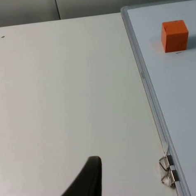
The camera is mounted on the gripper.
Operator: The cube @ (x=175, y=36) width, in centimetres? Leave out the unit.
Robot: 6.2
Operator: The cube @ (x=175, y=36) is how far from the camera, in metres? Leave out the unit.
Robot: 0.569
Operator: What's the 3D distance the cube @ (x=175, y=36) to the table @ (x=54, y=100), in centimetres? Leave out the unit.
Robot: 30.1
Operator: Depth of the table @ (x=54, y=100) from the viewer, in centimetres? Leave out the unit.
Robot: 53.8
